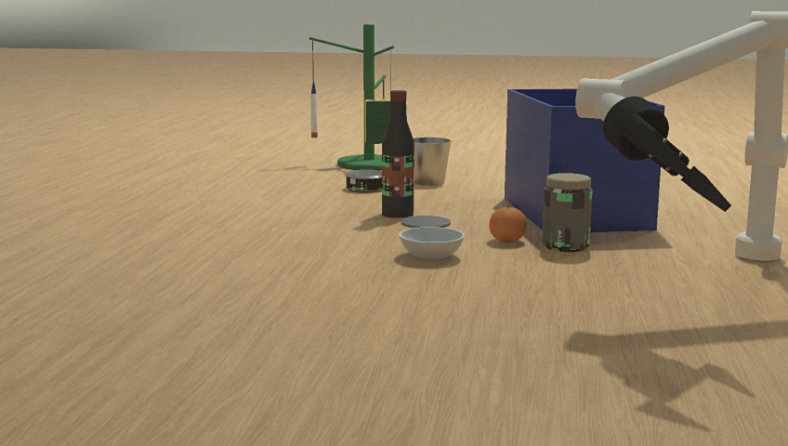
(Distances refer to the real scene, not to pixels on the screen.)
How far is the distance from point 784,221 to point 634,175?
327mm

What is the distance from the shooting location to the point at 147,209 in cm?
193.2

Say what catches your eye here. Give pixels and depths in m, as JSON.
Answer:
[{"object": "can", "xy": [364, 181], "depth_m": 2.087}, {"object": "bottle", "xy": [398, 161], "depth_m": 1.846}]

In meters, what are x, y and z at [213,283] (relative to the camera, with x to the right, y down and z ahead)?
(-0.259, 0.087, 1.454)

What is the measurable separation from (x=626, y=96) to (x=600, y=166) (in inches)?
15.67

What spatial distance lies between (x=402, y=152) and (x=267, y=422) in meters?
0.919

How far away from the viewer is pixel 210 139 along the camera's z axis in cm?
280.3

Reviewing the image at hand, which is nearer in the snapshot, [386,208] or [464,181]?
[386,208]

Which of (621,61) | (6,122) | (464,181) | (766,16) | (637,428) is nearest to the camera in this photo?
(637,428)

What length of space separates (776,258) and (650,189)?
26.3cm

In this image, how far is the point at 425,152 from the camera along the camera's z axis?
2.150 m

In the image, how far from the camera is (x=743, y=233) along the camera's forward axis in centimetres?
161.6

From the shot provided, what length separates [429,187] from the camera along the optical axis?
2.158 meters

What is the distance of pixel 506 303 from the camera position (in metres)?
1.371

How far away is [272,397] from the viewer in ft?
3.463

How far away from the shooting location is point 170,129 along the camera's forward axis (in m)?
2.996

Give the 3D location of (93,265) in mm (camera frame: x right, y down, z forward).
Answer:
(-459, 65, 1548)

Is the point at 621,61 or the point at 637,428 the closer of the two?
the point at 637,428
